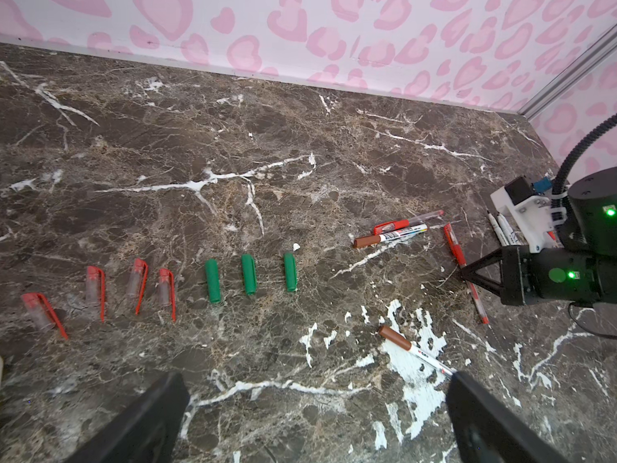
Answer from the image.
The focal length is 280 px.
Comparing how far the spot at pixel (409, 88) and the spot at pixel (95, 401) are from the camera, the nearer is the spot at pixel (95, 401).
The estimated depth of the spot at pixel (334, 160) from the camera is 43.9 cm.
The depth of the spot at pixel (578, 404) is 39.3 cm.
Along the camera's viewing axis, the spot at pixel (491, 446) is 7.1 cm out.
